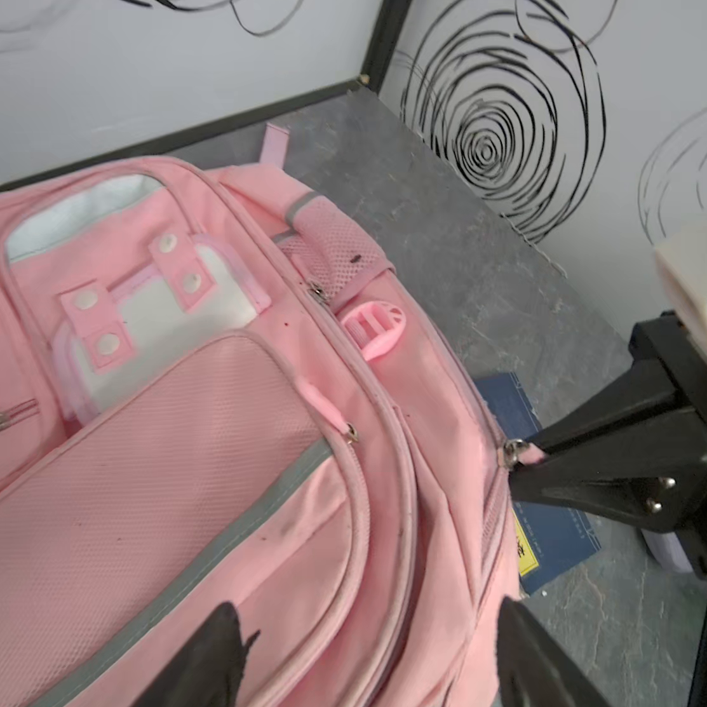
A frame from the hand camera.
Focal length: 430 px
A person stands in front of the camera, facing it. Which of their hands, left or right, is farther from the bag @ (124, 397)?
left

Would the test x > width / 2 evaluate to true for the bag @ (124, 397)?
no

